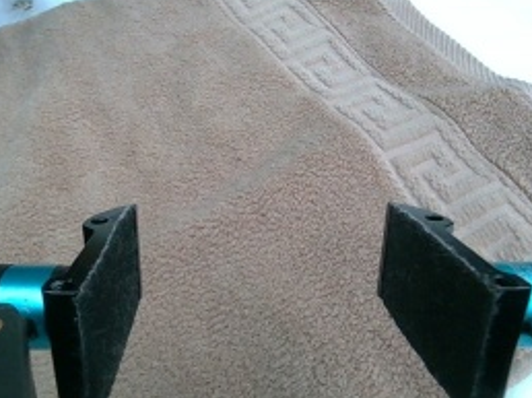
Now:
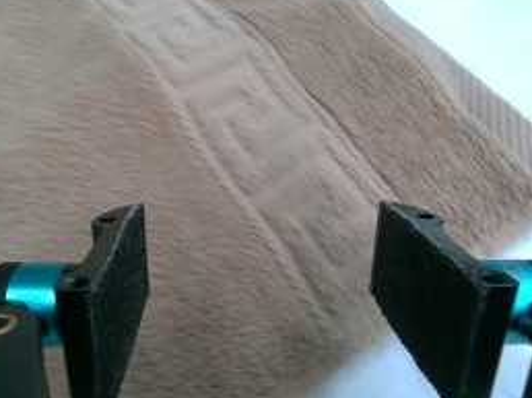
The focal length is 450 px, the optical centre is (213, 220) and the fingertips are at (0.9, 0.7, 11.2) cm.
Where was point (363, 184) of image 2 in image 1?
out of view
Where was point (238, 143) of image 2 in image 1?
[434, 193]
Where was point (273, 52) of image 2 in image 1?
[456, 127]
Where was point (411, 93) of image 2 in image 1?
out of view
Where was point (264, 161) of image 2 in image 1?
[457, 208]
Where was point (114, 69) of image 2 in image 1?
[334, 133]
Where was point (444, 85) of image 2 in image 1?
out of view
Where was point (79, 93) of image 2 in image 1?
[312, 150]
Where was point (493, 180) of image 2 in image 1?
out of view
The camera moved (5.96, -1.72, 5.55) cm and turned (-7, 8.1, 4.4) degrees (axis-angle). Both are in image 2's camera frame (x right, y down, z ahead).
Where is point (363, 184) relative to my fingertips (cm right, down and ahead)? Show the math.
In image 1: out of view, so can't triangulate
Depth: about 14.4 cm
Right of the camera = (x - centre x) * depth / focal length = (363 - 213) * 14.4 / 450 = 4.8 cm
Down from the camera = (y - centre y) * depth / focal length = (184 - 220) * 14.4 / 450 = -1.2 cm
From the fingertips = (right, down, depth) - fingertips = (4.8, -1.2, 14.4) - (0.9, 0.7, 11.2) = (3.9, -1.9, 3.2) cm
Between the fingers? no
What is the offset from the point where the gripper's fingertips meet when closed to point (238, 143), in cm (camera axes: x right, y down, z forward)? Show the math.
In image 1: (434, 193)
Lens distortion: small
Without the rotation = (434, 193) rotated by (7, -8.1, -4.4) degrees = (358, 126)
Shift in x = 358 - 238 = 120 px
Pixels from centre = 358 - 213 = 145 px
Depth = (focal length * move right - pixels from centre * move ahead) / shift = (450 * 5.96 - 145 * 5.55) / 120 = (2682 - 804.75) / 120 = 1877.25 / 120 = 15.6 cm
Right of the camera = (x - centre x) * depth / focal length = (238 - 213) * 15.6 / 450 = 0.9 cm
Down from the camera = (y - centre y) * depth / focal length = (143 - 220) * 15.6 / 450 = -2.7 cm
From the fingertips = (right, down, depth) - fingertips = (0.9, -2.7, 15.6) - (0.9, 0.7, 11.2) = (0.0, -3.4, 4.4) cm
Between the fingers? no
